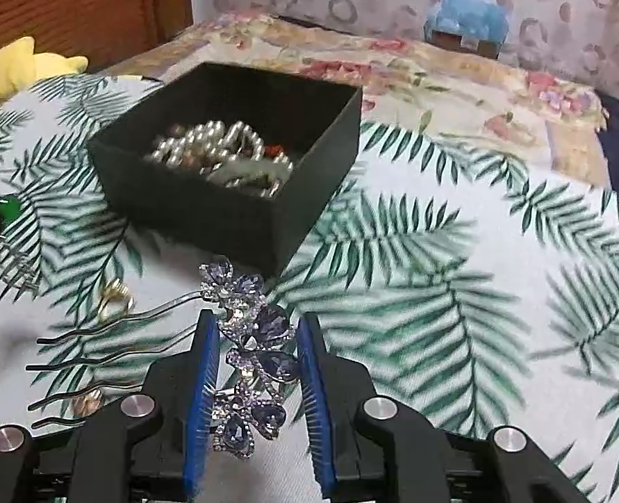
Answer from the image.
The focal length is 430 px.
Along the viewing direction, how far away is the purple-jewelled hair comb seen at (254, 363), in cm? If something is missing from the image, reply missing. 12.7 cm
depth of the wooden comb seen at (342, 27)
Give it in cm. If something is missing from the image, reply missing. missing
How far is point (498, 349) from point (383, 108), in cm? 87.3 cm
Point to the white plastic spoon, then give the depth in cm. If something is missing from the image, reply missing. missing
